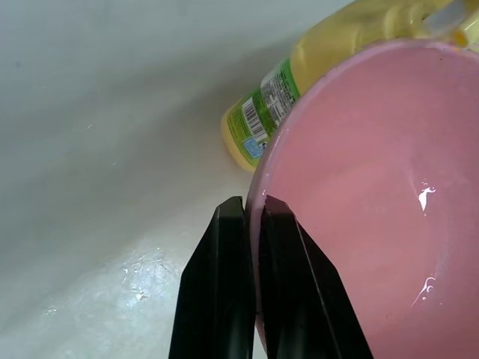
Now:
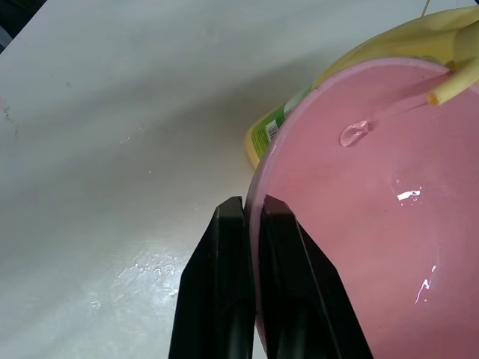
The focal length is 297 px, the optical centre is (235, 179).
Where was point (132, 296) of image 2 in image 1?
[93, 299]
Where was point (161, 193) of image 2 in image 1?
[127, 184]
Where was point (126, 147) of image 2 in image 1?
[87, 133]
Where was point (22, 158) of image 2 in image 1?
out of view
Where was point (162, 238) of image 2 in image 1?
[129, 233]
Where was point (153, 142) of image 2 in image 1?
[118, 127]
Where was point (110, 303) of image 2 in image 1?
[68, 307]
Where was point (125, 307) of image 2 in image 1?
[85, 311]
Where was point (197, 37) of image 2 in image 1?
[169, 14]
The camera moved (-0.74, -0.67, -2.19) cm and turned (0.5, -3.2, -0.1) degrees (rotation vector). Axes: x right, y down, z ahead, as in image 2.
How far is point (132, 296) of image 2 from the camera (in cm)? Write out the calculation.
Same point in image 1: (93, 299)
Lens distortion: small
With the camera's turn undone = (93, 299) rotated by (-0.5, 3.2, 0.1) degrees = (112, 299)
Parallax in x = 112 - 132 = -20 px
Pixels from centre = 112 - 235 = -123 px
Depth = (focal length × move right - pixels from centre × move ahead) / parallax = (297 × (-0.74) - (-123) × (-2.19)) / (-20) = (-219.78 - 269.37) / (-20) = -489.15 / (-20) = 24.5 cm
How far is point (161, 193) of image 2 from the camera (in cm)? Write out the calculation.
Same point in image 1: (127, 184)
Lens distortion: small
With the camera's turn undone = (127, 184) rotated by (-0.5, 3.2, 0.1) degrees = (145, 186)
Parallax in x = 145 - 161 = -16 px
Pixels from centre = 145 - 235 = -90 px
Depth = (focal length × move right - pixels from centre × move ahead) / parallax = (297 × (-0.74) - (-90) × (-2.19)) / (-16) = (-219.78 - 197.1) / (-16) = -416.88 / (-16) = 26.1 cm
